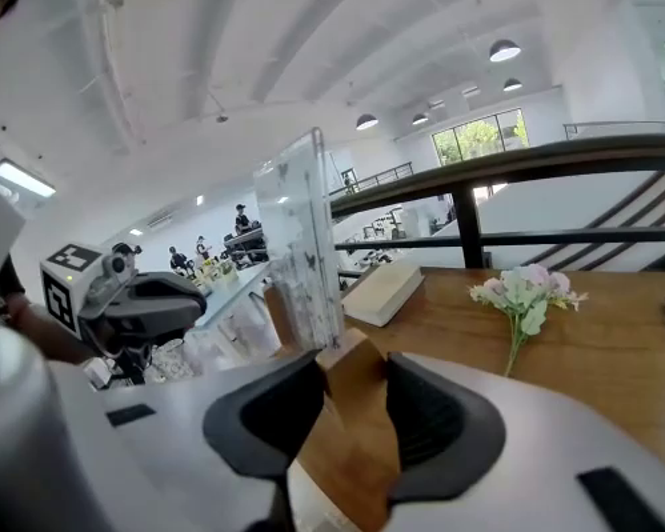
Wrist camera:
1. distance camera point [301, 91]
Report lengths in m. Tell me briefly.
Looks like 3.76 metres.
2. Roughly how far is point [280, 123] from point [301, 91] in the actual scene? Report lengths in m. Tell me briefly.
About 0.91 metres, straight-line.
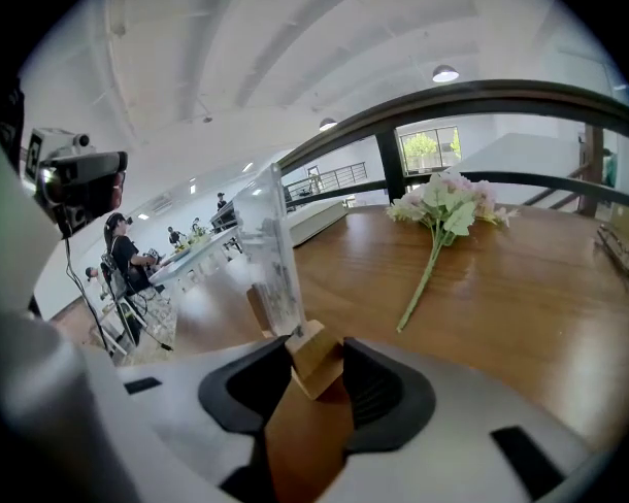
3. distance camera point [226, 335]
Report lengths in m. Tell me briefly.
Looks like 0.19 metres.
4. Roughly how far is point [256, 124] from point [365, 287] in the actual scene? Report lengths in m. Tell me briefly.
About 5.49 metres, straight-line.
